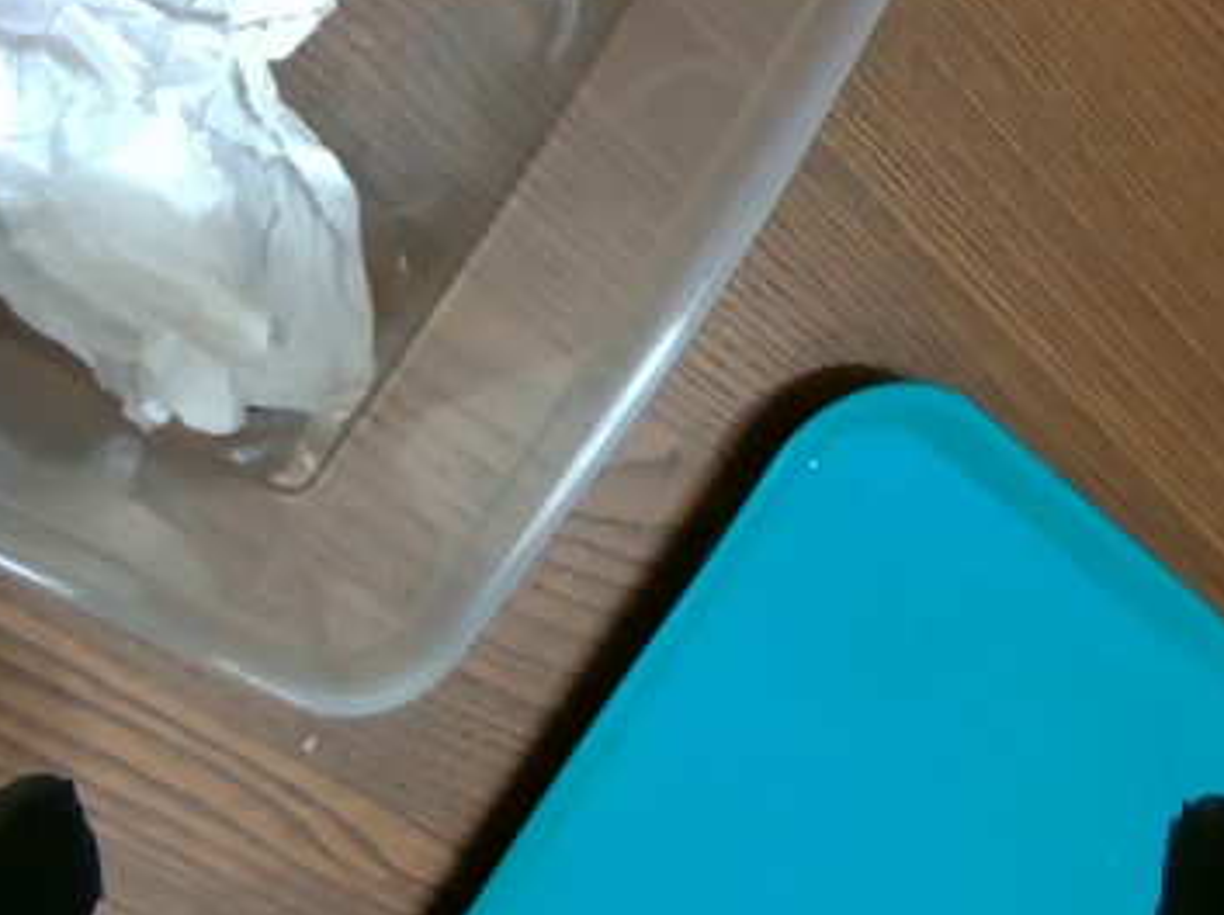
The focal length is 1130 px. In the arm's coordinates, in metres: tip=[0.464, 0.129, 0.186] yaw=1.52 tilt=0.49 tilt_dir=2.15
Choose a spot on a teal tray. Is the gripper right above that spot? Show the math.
Teal tray: pixel (830, 868)
Where the gripper would land: (310, 451)
Gap right in the image: about 0.150 m
Gap up in the image: about -0.141 m
Image right, in the arm's axes = (cos(yaw), sin(yaw)) = (cos(1.52), sin(1.52)) = (0.051, 0.999)
Image up, in the arm's axes = (-sin(yaw), cos(yaw)) = (-0.999, 0.051)
Move = gap right * image right + gap up * image up = 0.150 * (0.051, 0.999) + (-0.141) * (-0.999, 0.051) = (0.149, 0.143) m
New position = tip + move = (0.464, 0.129) + (0.149, 0.143) = (0.613, 0.272) m
Length of the move = sqrt(0.149^2 + 0.143^2) = 0.207 m
Lined up (within 0.02 m)? 0.207 >= 0.02, so no
